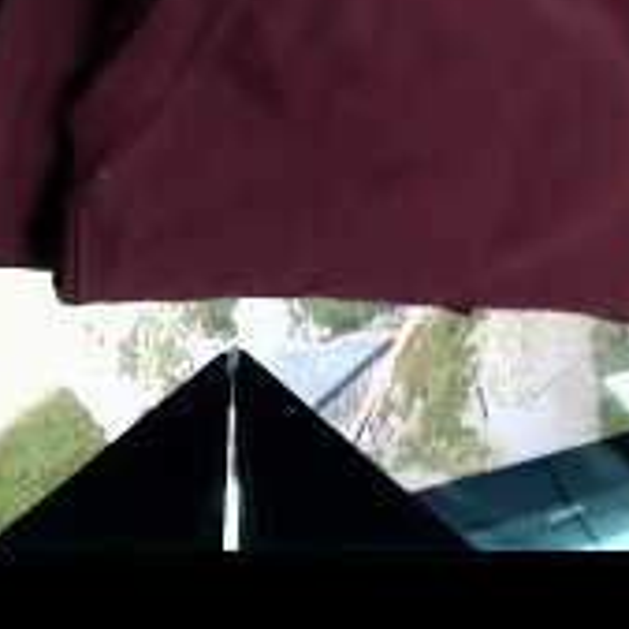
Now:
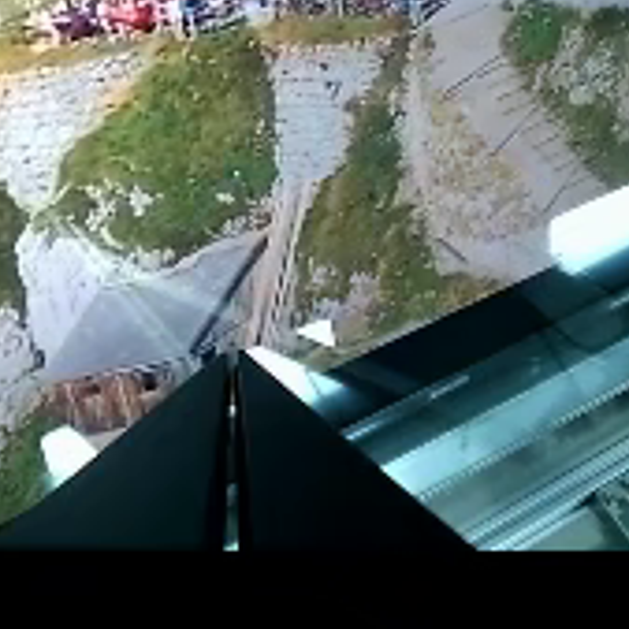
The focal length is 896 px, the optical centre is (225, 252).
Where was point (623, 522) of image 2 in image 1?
out of view
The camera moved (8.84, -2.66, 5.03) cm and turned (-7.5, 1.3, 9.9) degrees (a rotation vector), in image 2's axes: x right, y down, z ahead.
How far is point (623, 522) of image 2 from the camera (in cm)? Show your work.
Same point in image 1: out of view, so can't triangulate
Depth ~ 59.0 cm
